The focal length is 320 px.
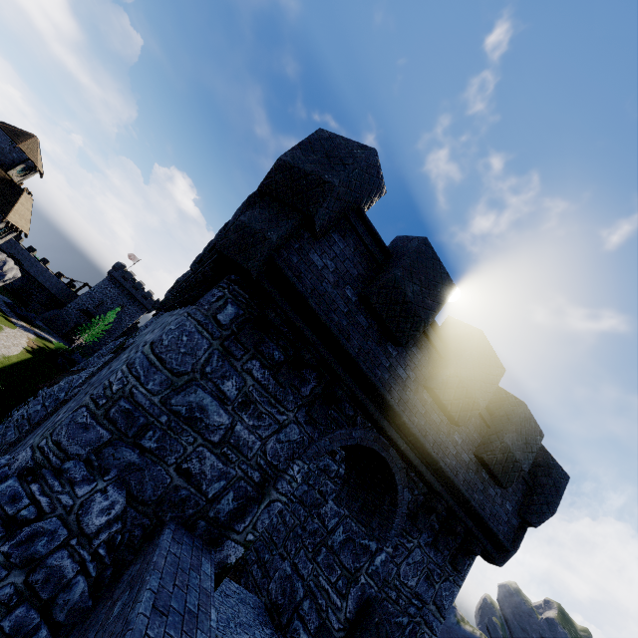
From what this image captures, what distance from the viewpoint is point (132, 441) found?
4738 mm

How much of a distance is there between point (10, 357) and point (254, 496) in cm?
4319

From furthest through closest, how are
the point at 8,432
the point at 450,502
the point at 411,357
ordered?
1. the point at 8,432
2. the point at 450,502
3. the point at 411,357

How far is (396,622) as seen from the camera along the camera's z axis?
7219 millimetres

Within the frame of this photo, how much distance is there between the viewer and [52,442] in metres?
4.38

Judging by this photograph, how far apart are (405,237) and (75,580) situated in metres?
7.78

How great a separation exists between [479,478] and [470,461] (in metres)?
0.65

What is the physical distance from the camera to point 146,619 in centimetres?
289

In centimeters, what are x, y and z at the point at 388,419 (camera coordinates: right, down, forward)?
(144, 208, 662)

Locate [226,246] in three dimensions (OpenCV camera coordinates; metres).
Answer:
(-1.54, -1.20, 5.32)

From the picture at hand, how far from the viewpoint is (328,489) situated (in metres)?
11.3

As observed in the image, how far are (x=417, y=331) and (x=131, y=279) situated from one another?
72157mm

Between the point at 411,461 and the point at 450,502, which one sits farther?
the point at 450,502

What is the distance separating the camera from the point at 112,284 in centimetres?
6431

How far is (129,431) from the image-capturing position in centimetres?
472

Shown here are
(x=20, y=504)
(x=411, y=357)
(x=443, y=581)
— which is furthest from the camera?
(x=443, y=581)

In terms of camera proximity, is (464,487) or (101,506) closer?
(101,506)

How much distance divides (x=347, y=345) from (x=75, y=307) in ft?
240

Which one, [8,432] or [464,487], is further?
[8,432]

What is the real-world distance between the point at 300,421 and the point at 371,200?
15.0ft

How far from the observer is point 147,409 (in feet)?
15.9

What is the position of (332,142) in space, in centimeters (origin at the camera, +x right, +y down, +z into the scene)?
(25, -324, 585)

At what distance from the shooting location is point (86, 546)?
4.25 m
